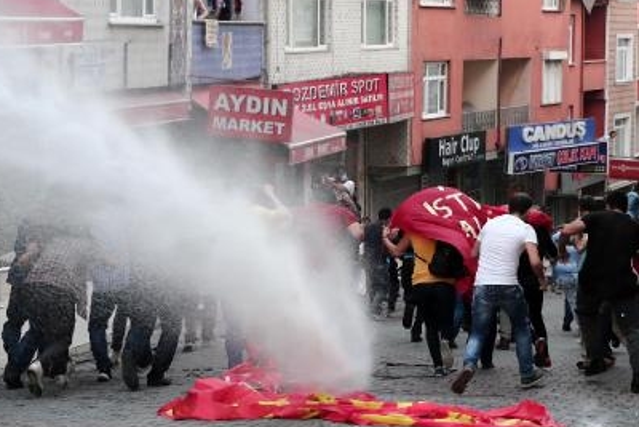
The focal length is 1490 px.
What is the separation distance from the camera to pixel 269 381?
33.9 feet

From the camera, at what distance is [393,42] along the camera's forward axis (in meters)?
32.9

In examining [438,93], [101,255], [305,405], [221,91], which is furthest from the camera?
[438,93]

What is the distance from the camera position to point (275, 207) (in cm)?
1141

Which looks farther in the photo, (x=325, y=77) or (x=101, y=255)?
(x=325, y=77)

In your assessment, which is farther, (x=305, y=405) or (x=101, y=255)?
(x=101, y=255)

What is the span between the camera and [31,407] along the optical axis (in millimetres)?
10810

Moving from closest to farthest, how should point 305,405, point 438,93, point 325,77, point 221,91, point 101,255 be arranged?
point 305,405
point 101,255
point 221,91
point 325,77
point 438,93

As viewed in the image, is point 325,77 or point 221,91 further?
point 325,77

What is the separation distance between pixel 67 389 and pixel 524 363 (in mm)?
3547

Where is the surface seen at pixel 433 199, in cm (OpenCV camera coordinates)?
(92, -12, 1200)

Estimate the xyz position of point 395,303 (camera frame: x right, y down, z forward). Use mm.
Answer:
(1039, 1224, 20422)

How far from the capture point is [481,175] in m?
40.7

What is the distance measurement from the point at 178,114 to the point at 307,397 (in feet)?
40.3

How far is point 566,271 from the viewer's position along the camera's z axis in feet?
53.5

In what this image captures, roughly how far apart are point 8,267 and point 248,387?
11.1ft

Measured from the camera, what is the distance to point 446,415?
31.8 feet

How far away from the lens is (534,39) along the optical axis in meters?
42.0

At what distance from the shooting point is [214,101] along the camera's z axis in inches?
745

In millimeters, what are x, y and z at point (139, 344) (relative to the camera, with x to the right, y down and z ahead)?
(-1393, 1015, 11585)

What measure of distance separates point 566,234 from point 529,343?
955mm

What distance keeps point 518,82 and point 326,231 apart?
101 feet

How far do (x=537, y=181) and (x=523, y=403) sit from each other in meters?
35.1
